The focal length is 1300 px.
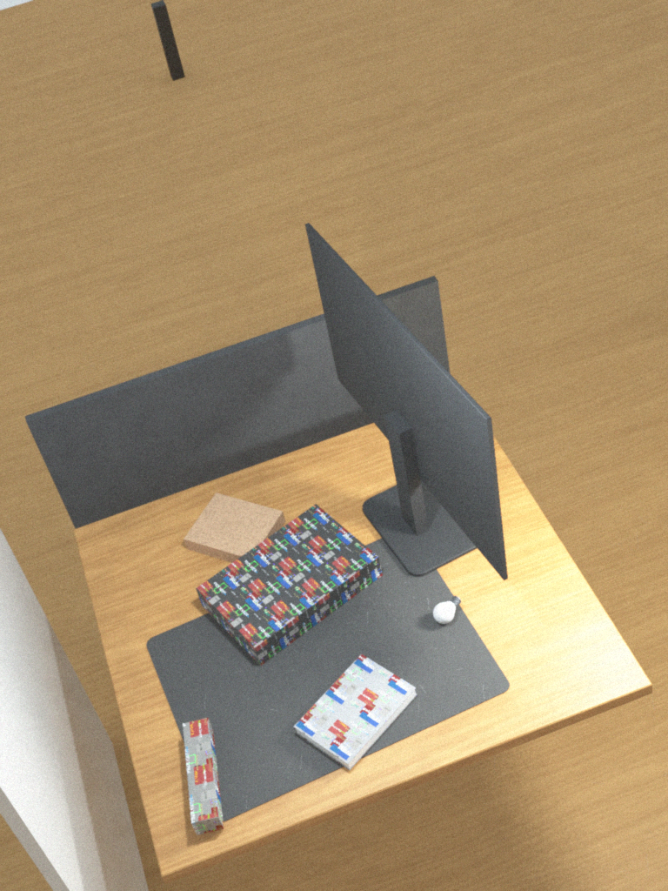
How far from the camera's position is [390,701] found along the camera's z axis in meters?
2.148

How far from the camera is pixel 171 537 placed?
2515mm

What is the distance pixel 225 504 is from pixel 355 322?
482 mm

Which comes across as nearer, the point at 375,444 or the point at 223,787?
the point at 223,787

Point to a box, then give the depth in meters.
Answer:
[232, 527], 2.464 meters

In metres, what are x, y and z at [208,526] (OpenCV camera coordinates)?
(-0.240, 0.155, 2.475)

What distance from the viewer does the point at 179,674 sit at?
89.76 inches

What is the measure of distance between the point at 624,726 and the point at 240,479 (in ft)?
3.426

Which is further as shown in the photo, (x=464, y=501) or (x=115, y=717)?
(x=115, y=717)

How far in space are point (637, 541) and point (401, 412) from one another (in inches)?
48.21

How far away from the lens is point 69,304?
431.5 cm

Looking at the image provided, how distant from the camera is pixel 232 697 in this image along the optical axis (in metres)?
2.228

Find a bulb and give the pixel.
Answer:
[446,610]

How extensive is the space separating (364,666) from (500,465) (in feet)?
1.733

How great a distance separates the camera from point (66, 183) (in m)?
4.846

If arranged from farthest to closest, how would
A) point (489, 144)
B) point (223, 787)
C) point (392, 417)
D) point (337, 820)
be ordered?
point (489, 144) → point (337, 820) → point (392, 417) → point (223, 787)

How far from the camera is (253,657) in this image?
2274 millimetres

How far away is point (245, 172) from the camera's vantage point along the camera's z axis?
4.701 meters

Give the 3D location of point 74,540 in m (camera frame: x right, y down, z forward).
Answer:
(-0.711, 0.261, 3.553)
